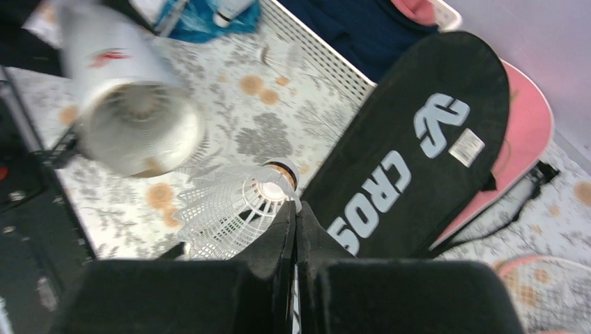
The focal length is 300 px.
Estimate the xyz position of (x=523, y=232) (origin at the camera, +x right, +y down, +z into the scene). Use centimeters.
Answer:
(34.3, 9.5, 45.5)

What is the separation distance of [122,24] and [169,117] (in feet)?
0.289

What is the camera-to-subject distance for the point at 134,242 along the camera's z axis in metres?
0.437

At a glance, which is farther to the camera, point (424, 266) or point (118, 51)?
point (118, 51)

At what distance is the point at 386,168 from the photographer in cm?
44.5

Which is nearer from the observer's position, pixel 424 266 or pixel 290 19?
pixel 424 266

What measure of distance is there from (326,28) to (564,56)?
362 millimetres

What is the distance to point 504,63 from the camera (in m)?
0.519

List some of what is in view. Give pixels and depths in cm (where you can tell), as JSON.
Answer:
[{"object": "white mesh shuttlecock", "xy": [231, 209]}, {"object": "pink bag", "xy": [530, 118], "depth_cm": 49.2}]

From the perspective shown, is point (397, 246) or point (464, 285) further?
point (397, 246)

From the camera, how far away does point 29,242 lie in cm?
43.0

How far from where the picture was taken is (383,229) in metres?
0.422

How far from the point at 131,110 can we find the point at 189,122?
38 millimetres

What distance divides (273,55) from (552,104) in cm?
48.9

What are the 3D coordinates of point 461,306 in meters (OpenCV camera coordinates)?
(0.017, 0.014, 0.031)

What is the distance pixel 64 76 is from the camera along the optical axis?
24.4 cm

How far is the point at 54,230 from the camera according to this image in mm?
437

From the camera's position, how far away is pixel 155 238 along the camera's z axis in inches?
17.32
